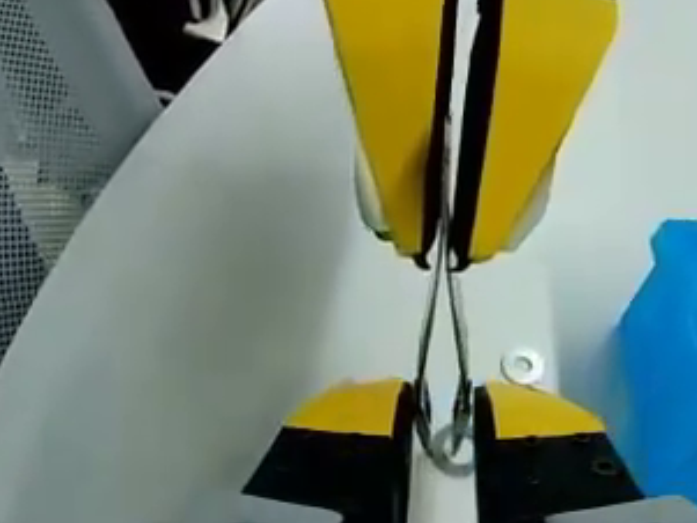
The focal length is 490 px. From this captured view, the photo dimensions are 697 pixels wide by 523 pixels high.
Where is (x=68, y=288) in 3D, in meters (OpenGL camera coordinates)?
(-0.123, -0.017, -0.189)

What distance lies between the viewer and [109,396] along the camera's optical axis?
161mm

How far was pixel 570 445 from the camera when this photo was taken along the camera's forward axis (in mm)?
80

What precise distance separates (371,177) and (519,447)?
57 mm

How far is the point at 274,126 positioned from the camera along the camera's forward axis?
26.1 centimetres

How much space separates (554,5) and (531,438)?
0.079m

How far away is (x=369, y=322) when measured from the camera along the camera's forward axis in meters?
0.184

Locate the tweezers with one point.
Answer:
[445,339]

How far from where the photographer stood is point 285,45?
12.72 inches

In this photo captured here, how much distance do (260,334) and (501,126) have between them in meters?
0.134

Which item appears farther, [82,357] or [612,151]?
[612,151]

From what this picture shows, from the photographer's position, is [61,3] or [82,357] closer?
[82,357]

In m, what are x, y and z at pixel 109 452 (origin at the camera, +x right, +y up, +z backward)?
(-0.085, -0.069, -0.147)

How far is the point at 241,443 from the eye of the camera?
0.154m

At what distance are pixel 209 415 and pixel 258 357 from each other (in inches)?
1.12

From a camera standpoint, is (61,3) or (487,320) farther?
(61,3)

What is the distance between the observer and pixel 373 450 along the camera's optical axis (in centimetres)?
8.4

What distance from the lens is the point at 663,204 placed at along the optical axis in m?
0.222
